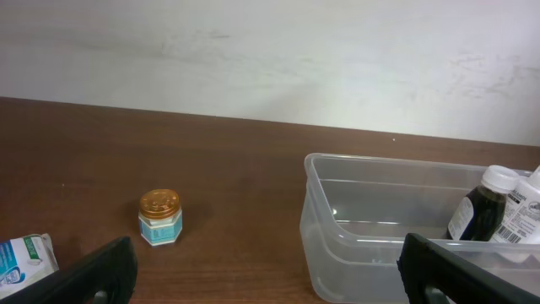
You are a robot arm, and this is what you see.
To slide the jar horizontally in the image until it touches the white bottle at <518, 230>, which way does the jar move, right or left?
right

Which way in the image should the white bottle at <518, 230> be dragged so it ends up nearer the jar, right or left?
left

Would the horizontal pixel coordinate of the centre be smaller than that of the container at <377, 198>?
yes

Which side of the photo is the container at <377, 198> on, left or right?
right

